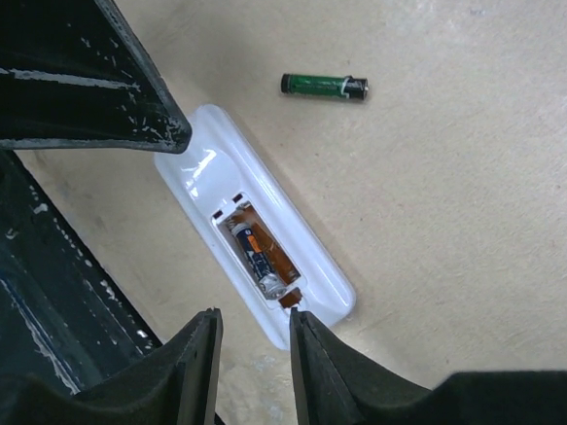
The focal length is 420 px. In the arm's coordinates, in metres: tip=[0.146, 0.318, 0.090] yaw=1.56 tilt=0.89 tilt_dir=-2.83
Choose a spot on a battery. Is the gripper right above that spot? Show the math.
Battery: at (334, 87)
Going straight down, the gripper lands at: (299, 294)
Error right in the picture ≈ 0.015 m
Error up in the picture ≈ 0.101 m
Picture right, in the arm's axes = (cos(yaw), sin(yaw)) = (cos(1.56), sin(1.56)) = (0.011, 1.000)
Picture up, in the arm's axes = (-sin(yaw), cos(yaw)) = (-1.000, 0.011)
Move = error right × picture right + error up × picture up = 0.015 × (0.011, 1.000) + 0.101 × (-1.000, 0.011) = (-0.101, 0.016) m
New position = tip + move = (0.146, 0.318) + (-0.101, 0.016) = (0.045, 0.334) m
Length of the move = √((-0.101)² + 0.016²) = 0.102 m
Lined up (within 0.02 m)? 0.102 ≥ 0.02, so no
